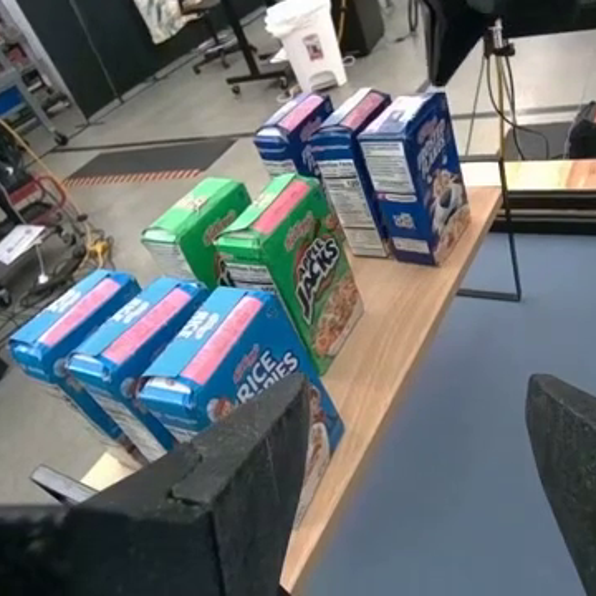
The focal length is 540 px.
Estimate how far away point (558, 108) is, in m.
2.763
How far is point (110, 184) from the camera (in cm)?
376.0
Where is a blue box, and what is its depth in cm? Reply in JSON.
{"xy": [335, 143], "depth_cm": 41.6}
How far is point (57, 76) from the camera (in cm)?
488.0
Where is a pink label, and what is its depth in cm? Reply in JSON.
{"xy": [197, 371], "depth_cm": 24.3}
